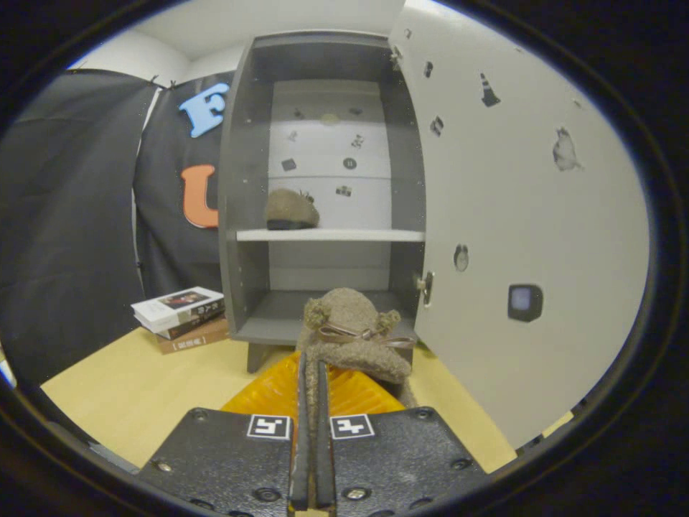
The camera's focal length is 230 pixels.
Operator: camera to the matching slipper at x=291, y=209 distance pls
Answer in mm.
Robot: 396 millimetres
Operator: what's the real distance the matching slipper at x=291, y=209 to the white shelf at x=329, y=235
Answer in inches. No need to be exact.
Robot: 4 inches
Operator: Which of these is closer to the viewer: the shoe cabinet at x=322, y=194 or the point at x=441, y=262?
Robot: The point at x=441, y=262
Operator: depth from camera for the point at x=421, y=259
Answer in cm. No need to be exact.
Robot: 40 centimetres
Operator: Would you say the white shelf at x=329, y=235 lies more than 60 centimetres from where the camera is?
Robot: No
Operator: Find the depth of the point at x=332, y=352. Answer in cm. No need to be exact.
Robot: 13 centimetres
